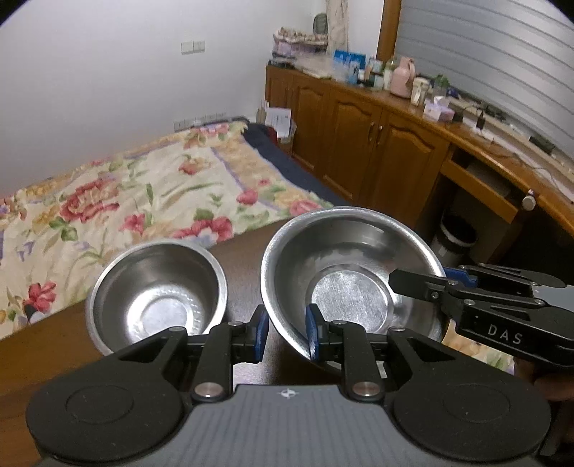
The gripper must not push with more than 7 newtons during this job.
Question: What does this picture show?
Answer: A black gripper is at a metal bowl, with another metal bowl to the left, a floral cloth on the table and wooden cabinets behind.

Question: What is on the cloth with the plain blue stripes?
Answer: The cloth has a floral pattern, not plain blue stripes.

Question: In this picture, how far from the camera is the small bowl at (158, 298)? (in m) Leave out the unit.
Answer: 0.229

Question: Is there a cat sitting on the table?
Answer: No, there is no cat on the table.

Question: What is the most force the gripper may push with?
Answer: 7 newtons

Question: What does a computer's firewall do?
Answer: It filters network traffic to block unwanted connections.

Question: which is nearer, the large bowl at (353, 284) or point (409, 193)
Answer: large bowl at (353, 284)

